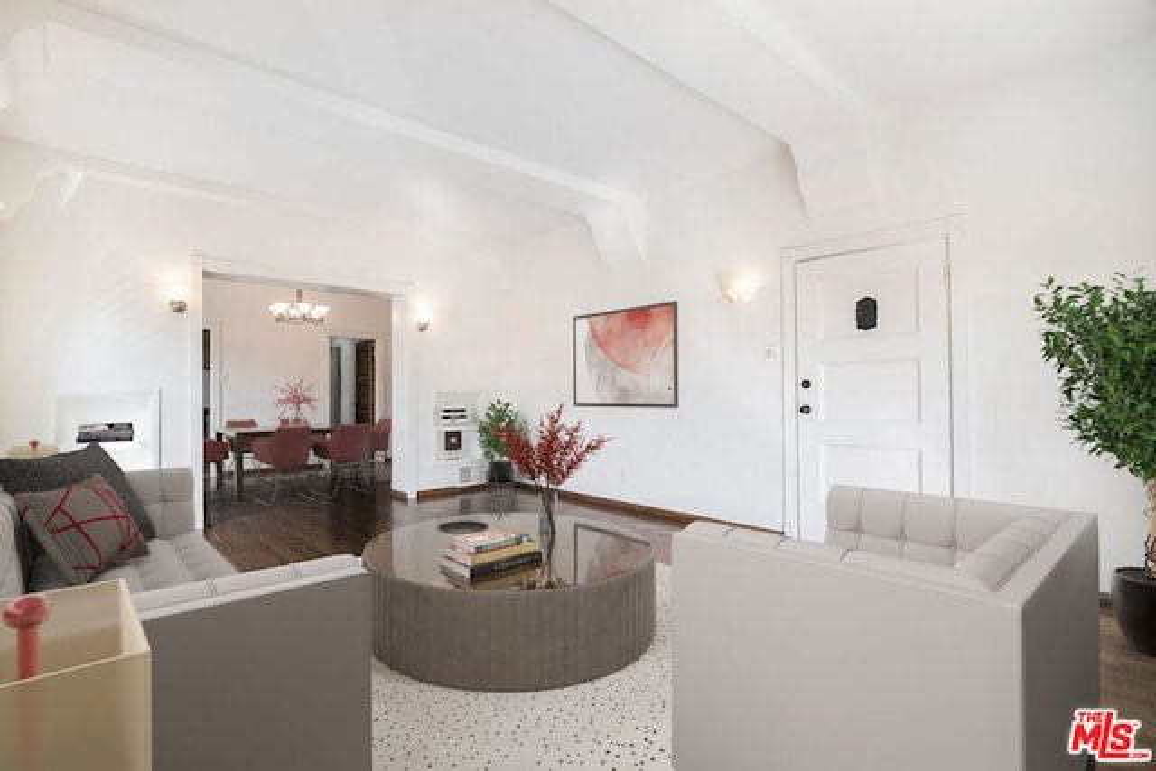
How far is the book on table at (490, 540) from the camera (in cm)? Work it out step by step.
Edges: (449, 549), (527, 534)
Physical span ≈ 33.4 cm
Span in pixels = √((527 − 449)² + (549 − 534)²) = 79 px
Focal length ≈ 590 px
Depth = focal length × physical span ÷ span in pixels = 590 × 33.4 ÷ 79 = 249.4 cm
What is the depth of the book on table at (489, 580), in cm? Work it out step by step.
Edges: (440, 574), (536, 574)
Physical span ≈ 38.3 cm
Span in pixels = 536 − 440 = 96 px
Depth = focal length × physical span ÷ span in pixels = 590 × 38.3 ÷ 96 = 235.4 cm
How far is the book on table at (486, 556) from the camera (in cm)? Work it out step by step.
Edges: (444, 558), (540, 551)
Physical span ≈ 39.9 cm
Span in pixels = √((540 − 444)² + (558 − 551)²) = 96 px
Depth = focal length × physical span ÷ span in pixels = 590 × 39.9 ÷ 96 = 245.2 cm
